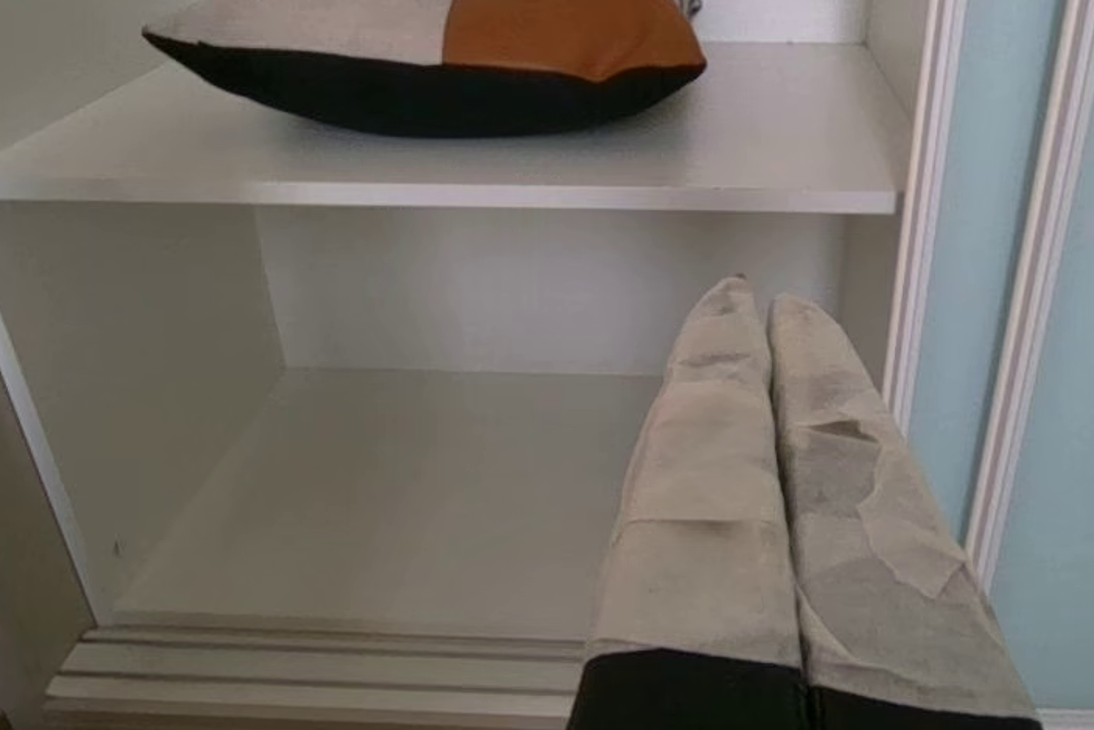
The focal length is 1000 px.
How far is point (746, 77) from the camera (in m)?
0.955
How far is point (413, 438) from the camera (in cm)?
117.8
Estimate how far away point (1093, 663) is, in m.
0.868
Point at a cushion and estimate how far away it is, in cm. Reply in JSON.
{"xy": [456, 35], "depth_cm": 72.7}
